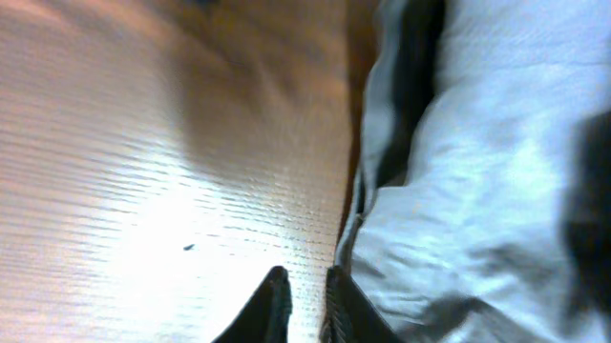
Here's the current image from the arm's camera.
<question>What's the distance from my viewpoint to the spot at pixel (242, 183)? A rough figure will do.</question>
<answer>15 cm, roughly.</answer>
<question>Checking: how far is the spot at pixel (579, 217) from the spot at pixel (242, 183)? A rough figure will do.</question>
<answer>approx 22 cm</answer>
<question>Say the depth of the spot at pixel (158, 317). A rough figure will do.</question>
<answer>I'd estimate 16 cm.</answer>
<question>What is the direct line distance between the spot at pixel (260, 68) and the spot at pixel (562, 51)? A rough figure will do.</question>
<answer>Straight line: 15 cm.</answer>
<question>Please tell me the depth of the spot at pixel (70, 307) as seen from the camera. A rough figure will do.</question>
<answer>Close to 14 cm.</answer>
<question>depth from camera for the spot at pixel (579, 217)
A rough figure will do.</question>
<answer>20 cm.</answer>
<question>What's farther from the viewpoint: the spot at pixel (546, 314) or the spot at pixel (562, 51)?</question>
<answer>The spot at pixel (546, 314) is farther.</answer>
